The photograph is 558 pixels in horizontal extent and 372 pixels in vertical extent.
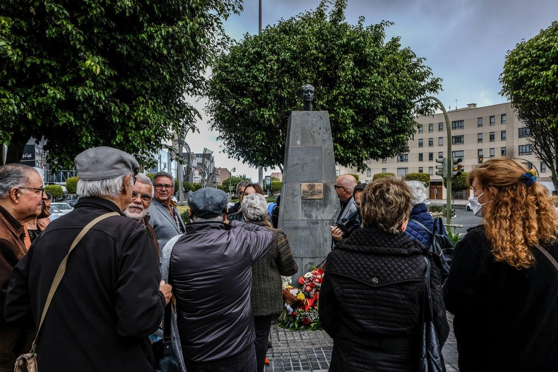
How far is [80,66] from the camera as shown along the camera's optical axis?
5711 mm

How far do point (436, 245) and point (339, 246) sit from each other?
146 centimetres

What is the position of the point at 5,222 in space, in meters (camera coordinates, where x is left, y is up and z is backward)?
(1.67, -0.22, -2.10)

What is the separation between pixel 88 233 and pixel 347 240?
139cm

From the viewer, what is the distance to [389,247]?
1.95 m

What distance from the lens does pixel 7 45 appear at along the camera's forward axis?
5.01 meters

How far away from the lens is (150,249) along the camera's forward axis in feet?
5.33

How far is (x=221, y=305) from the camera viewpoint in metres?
2.15

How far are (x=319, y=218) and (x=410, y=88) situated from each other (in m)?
12.3

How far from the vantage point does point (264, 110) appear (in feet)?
48.2

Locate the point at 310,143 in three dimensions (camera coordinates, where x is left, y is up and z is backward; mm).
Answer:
(-601, 791, -6469)

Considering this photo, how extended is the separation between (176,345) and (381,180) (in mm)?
1609

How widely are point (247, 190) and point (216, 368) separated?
3004 mm

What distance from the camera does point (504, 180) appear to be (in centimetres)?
182

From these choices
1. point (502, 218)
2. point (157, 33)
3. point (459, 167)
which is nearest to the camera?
point (502, 218)

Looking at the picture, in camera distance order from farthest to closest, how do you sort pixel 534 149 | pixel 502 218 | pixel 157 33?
pixel 534 149 > pixel 157 33 > pixel 502 218

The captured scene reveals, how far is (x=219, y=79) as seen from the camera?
15477 millimetres

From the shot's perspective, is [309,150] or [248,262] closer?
[248,262]

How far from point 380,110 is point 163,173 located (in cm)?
1252

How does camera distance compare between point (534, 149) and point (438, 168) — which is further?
point (534, 149)

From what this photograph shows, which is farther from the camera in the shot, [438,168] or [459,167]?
[438,168]

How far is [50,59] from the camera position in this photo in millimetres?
5871

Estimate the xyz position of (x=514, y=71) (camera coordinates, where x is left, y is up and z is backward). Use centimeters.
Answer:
(-1240, 602, -1808)
